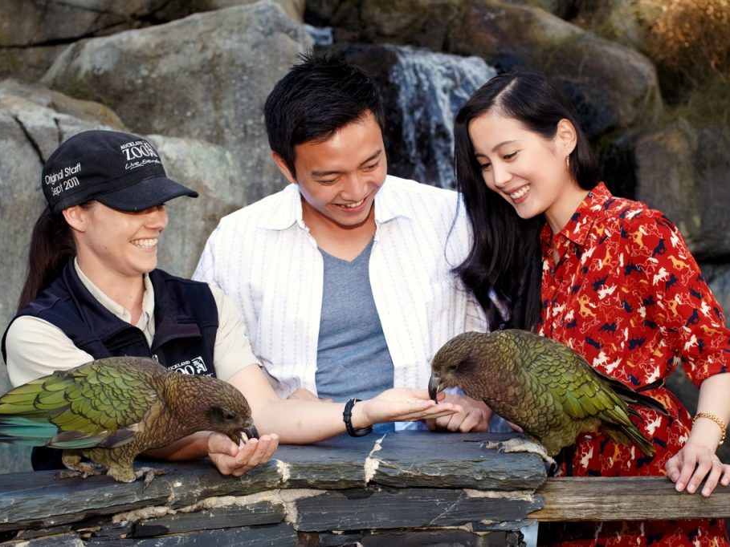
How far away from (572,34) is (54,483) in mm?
8108

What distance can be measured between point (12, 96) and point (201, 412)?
438cm

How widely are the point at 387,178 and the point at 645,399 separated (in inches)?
60.6

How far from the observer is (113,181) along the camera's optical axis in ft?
10.1

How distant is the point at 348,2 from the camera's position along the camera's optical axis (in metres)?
10.2

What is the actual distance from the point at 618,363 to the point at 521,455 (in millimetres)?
522

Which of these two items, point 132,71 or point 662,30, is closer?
point 132,71

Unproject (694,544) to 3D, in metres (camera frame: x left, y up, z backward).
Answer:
(-1.16, -0.96, -3.26)

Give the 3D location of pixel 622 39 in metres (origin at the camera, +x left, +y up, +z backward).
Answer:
(-2.85, 2.59, -10.16)

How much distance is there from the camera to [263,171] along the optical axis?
6.50 metres

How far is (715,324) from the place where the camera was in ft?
9.94

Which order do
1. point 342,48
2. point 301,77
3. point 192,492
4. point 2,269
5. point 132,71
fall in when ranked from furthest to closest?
point 342,48
point 132,71
point 2,269
point 301,77
point 192,492

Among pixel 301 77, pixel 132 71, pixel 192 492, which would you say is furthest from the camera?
pixel 132 71

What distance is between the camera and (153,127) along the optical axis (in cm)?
690

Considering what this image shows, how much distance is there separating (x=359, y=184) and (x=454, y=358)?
85 cm

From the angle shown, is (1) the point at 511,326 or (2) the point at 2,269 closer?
(1) the point at 511,326

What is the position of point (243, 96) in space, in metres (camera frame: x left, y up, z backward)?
(0.88, 1.29, -6.66)

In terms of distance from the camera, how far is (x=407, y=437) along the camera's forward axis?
340 cm

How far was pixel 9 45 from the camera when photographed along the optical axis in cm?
855

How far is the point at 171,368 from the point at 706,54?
7808 millimetres

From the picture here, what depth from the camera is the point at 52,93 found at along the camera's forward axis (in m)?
6.85

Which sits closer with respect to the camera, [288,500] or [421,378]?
[288,500]

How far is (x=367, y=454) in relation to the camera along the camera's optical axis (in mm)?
3035
